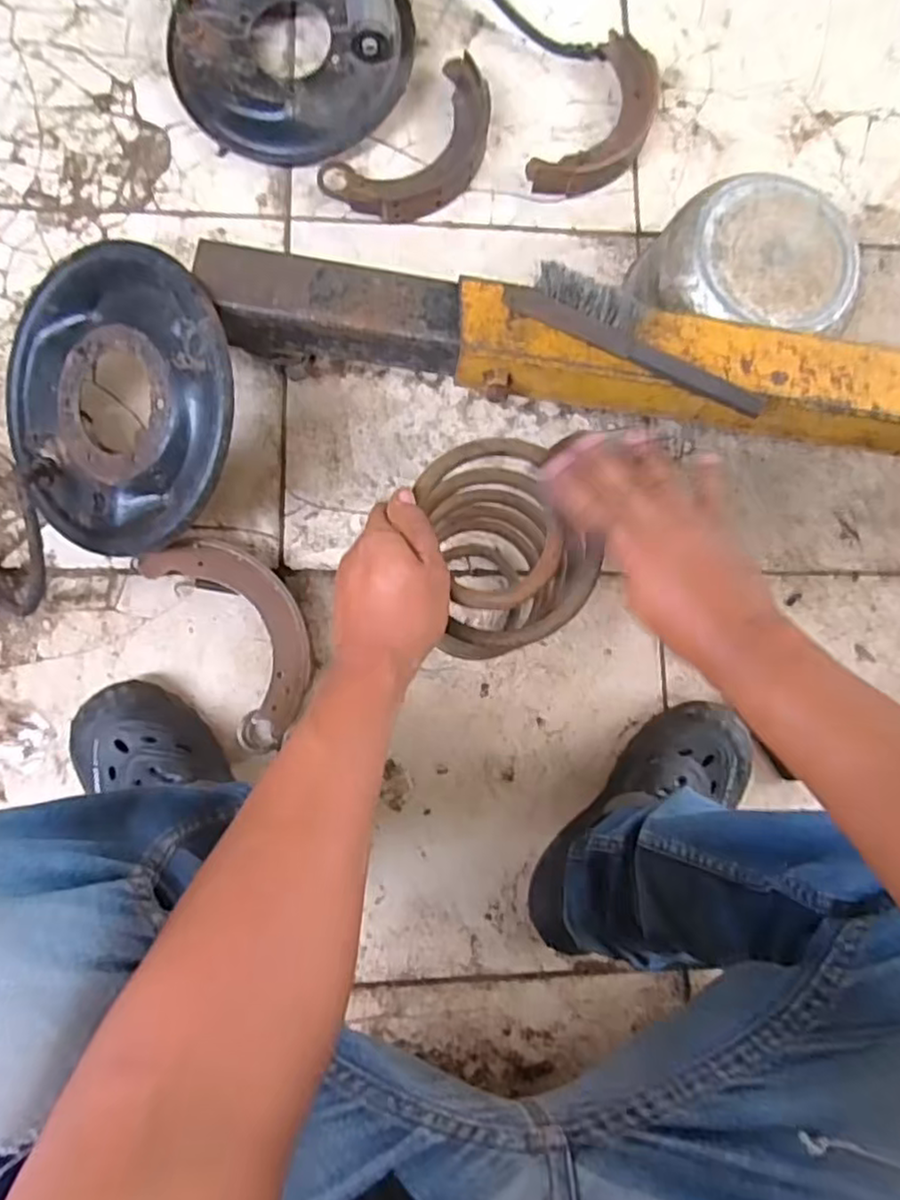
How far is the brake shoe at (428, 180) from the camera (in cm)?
78.6
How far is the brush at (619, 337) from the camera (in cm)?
58.3
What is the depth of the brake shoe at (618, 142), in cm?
80.5
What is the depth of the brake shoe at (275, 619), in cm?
69.7
